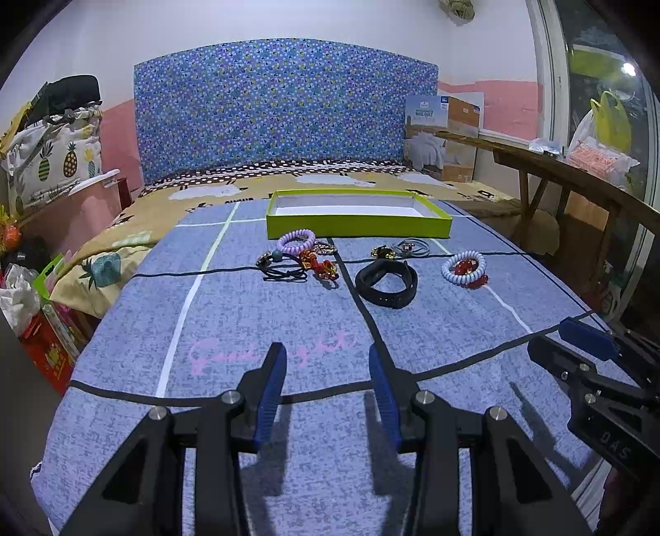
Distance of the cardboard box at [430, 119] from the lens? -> about 45.5 inches
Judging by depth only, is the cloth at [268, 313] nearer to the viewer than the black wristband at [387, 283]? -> yes
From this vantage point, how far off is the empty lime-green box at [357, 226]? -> about 13.5 inches
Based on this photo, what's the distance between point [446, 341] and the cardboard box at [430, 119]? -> about 58.3 inches
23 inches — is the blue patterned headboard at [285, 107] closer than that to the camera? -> no
